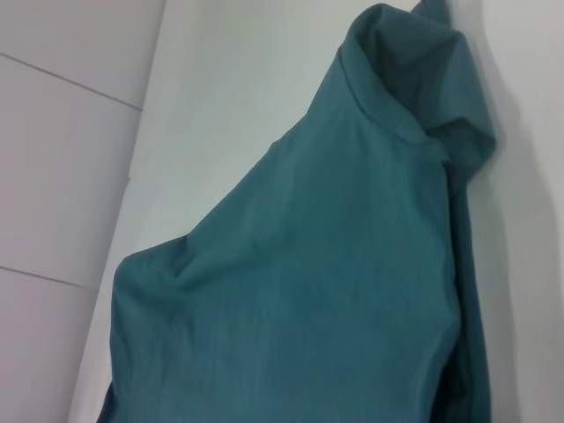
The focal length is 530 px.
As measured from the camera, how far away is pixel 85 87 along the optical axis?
1.097 metres

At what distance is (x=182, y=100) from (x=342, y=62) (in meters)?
0.584

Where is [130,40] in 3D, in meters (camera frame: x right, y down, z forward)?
(-0.342, -0.380, 1.177)

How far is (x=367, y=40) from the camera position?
280 mm

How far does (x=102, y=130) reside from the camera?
3.586 feet

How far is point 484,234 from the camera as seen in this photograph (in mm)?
233

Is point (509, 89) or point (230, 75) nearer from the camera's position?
point (509, 89)

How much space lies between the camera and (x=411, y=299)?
24.4 cm

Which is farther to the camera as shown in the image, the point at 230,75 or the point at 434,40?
the point at 230,75

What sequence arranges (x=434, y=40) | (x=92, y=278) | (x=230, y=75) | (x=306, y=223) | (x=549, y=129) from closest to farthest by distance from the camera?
(x=549, y=129)
(x=434, y=40)
(x=306, y=223)
(x=230, y=75)
(x=92, y=278)

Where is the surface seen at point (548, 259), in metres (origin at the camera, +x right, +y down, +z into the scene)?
(0.099, 0.017, 0.204)

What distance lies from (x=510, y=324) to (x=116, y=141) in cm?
101.4

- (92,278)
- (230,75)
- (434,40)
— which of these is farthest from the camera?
(92,278)

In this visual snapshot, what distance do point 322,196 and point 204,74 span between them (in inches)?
19.59

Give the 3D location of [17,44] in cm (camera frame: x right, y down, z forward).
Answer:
(-52.5, -33.1, 104.9)

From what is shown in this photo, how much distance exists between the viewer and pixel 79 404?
32.60 inches

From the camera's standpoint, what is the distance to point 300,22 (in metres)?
0.492

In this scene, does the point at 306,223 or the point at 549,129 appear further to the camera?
the point at 306,223

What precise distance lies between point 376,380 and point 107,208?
35.75 inches

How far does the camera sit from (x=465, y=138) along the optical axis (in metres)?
0.245

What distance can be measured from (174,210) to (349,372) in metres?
0.460

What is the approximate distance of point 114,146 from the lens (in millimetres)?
1097

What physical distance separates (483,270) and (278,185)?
0.554 ft
